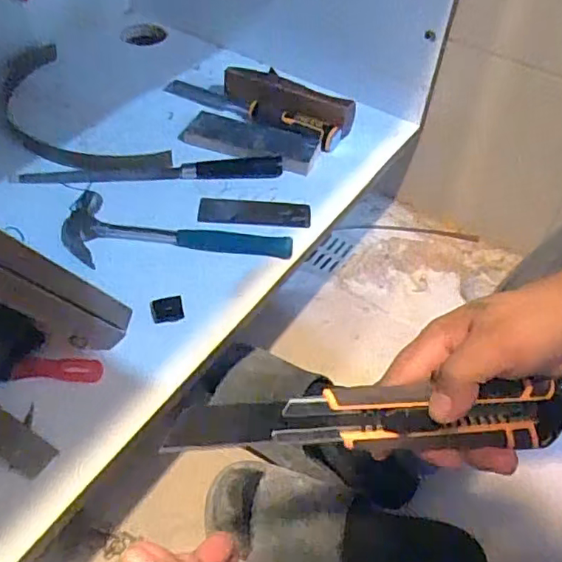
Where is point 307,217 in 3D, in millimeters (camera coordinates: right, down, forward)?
(33, -79, 699)

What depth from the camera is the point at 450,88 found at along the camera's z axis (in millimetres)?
793

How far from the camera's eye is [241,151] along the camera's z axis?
758 millimetres

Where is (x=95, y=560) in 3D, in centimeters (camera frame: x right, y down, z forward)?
(-18.6, 28.0, 57.2)

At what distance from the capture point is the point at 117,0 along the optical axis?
3.335 feet

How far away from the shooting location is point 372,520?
1.715ft

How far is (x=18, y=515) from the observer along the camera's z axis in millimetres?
448

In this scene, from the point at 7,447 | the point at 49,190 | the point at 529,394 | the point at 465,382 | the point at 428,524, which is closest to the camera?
the point at 465,382

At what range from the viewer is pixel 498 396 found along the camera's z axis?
344 millimetres

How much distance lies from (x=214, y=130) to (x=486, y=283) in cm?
46.3

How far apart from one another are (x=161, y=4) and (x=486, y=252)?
731 mm

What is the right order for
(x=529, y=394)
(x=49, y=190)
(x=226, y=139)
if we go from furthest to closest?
(x=226, y=139) → (x=49, y=190) → (x=529, y=394)

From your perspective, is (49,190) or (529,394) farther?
(49,190)

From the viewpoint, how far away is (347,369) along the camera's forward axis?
730 millimetres

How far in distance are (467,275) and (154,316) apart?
50.5 centimetres

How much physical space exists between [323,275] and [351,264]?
0.047 metres

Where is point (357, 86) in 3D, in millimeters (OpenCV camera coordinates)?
(178, -455, 1309)

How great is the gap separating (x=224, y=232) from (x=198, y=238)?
0.102ft

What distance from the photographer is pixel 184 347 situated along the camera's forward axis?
557 millimetres

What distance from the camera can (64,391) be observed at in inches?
20.21

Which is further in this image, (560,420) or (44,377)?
(44,377)

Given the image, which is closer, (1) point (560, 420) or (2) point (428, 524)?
(1) point (560, 420)

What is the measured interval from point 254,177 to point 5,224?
0.301m
